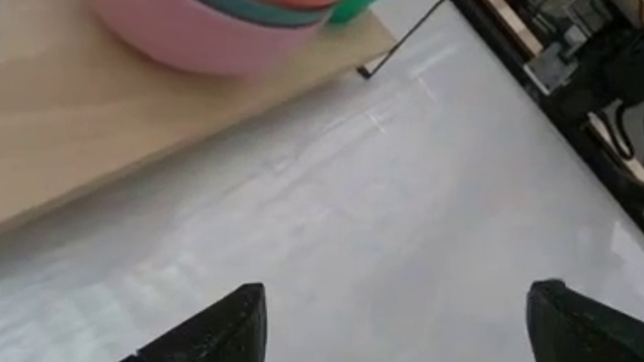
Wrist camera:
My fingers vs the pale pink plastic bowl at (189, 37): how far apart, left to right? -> 8.7 cm left.
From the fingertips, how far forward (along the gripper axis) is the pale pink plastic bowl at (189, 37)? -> Around 18.6 cm.
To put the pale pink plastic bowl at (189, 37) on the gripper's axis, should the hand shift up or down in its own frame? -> Up.
